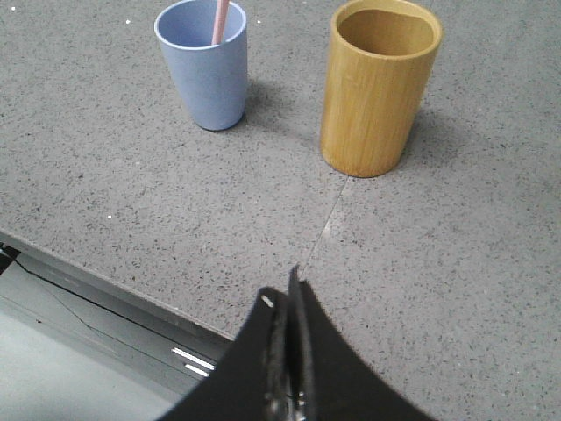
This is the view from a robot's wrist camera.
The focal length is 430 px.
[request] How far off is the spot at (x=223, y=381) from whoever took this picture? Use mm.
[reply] 72 mm
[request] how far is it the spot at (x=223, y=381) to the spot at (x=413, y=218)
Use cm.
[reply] 33.0 cm
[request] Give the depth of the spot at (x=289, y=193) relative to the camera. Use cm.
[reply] 39.5 cm
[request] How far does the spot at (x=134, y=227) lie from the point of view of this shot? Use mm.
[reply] 377 mm
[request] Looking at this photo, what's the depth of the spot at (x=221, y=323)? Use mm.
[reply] 326 mm
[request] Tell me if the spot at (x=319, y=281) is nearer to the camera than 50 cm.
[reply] yes
